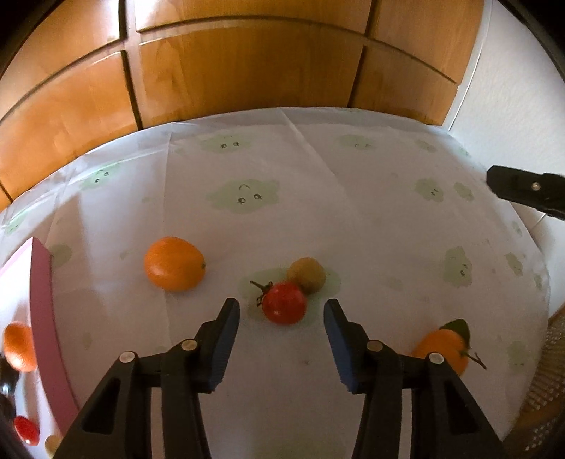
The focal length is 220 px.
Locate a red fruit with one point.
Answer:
(27,429)

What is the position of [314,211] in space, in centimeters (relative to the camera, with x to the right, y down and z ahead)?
(2.9, -3.0, 18.2)

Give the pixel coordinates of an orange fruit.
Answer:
(19, 346)

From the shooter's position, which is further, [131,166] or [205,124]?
[205,124]

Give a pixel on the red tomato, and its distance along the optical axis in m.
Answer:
(284,303), 0.116 m

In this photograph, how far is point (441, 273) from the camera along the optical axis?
0.160 metres

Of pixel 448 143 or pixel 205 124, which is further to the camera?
pixel 448 143

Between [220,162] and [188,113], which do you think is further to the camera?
[188,113]

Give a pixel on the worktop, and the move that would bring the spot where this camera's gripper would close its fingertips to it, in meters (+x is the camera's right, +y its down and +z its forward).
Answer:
(353,219), offset (0.064, -0.058, 0.051)

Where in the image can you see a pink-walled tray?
(44, 311)

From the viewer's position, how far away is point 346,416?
0.096 meters

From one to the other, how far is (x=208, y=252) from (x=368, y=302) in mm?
119

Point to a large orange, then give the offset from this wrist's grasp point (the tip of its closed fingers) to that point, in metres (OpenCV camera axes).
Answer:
(175,263), offset (-0.060, -0.025, -0.016)

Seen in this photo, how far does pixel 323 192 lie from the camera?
0.196 m

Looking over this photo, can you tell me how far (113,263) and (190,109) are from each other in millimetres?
262

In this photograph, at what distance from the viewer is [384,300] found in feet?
0.465

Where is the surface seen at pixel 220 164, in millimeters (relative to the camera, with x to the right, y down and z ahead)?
(-62, -84, 204)

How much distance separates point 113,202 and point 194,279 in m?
0.135

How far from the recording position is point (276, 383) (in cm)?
10.6

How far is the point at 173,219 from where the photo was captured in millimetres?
161

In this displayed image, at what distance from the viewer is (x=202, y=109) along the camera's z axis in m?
0.273

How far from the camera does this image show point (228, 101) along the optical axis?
0.278 metres

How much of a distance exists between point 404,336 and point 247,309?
11.2 centimetres
